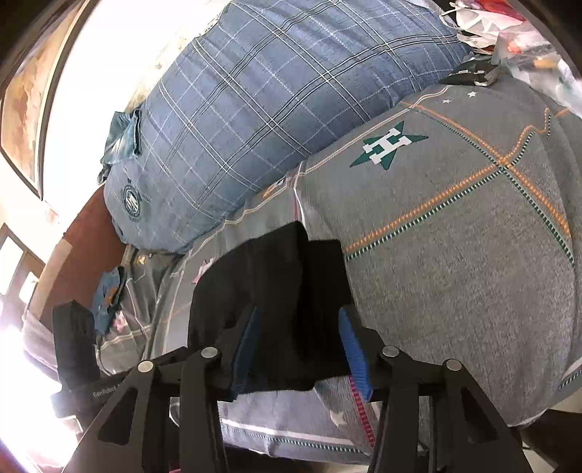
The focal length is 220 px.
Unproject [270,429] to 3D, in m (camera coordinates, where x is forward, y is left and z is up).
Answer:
(0.175, 0.026, -0.185)

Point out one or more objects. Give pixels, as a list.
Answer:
- pants [276,284]

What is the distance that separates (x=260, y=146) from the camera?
45.0 centimetres

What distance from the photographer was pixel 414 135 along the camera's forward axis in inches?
8.67

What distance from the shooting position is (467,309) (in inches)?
4.43

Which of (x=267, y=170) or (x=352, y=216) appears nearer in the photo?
(x=352, y=216)

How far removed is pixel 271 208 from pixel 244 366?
307mm

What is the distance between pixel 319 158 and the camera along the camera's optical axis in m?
0.374

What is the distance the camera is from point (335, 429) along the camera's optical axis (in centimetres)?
13.7

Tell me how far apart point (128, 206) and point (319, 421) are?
85.5 centimetres

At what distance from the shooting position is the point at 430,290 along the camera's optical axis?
136mm

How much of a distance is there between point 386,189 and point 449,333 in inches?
5.96

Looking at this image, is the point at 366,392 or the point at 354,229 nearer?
the point at 366,392

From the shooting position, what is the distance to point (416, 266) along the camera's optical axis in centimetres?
15.1

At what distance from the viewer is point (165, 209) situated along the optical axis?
602 millimetres

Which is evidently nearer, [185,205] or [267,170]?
[267,170]

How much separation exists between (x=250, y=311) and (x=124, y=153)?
752 millimetres

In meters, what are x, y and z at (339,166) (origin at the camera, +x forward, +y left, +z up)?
(0.296, -0.061, 0.117)
